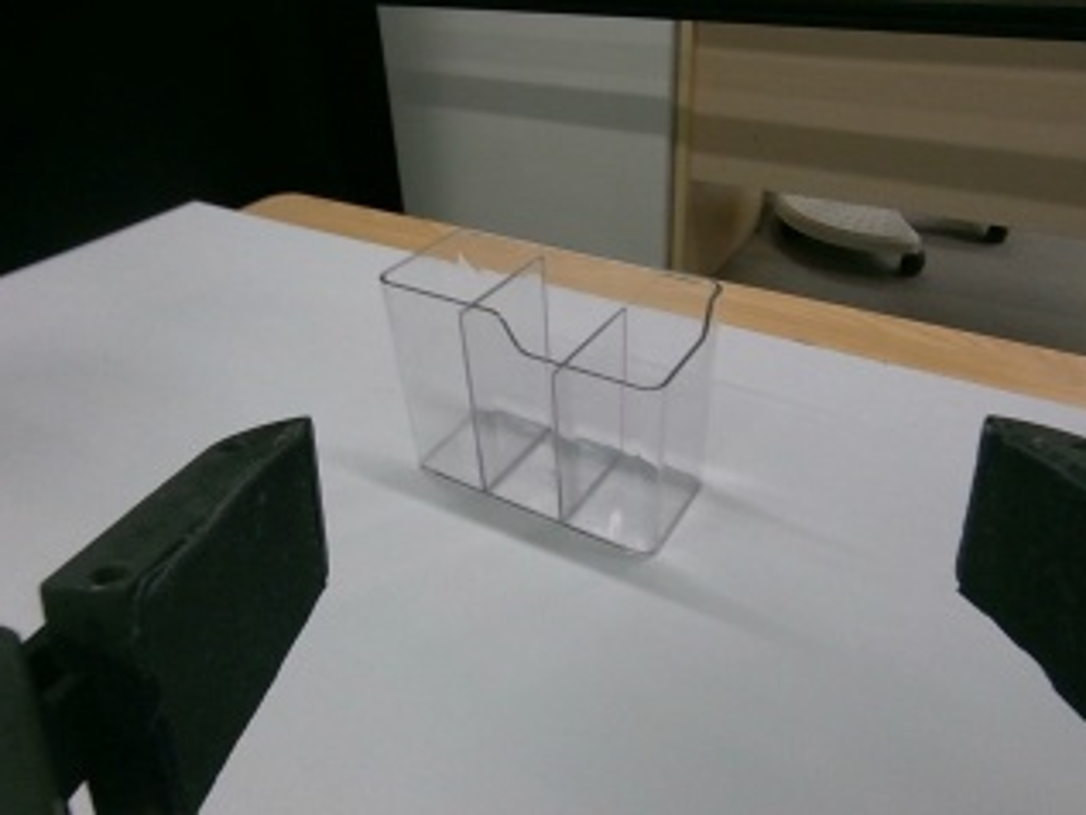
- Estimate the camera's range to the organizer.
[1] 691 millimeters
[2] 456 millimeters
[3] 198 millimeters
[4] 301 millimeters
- 4
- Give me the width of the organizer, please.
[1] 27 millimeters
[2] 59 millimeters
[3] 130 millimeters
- 3
